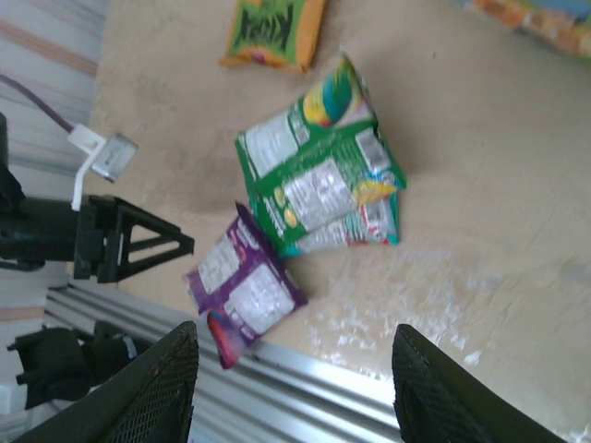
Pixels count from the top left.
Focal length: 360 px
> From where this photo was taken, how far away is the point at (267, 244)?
about 38.8 centimetres
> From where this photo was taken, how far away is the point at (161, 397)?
about 7.5 centimetres
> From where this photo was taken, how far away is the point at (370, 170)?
about 30.6 centimetres
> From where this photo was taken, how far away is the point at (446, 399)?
about 6.7 centimetres
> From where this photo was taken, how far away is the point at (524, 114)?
about 29.4 centimetres
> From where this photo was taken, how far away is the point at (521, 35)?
about 30.1 centimetres
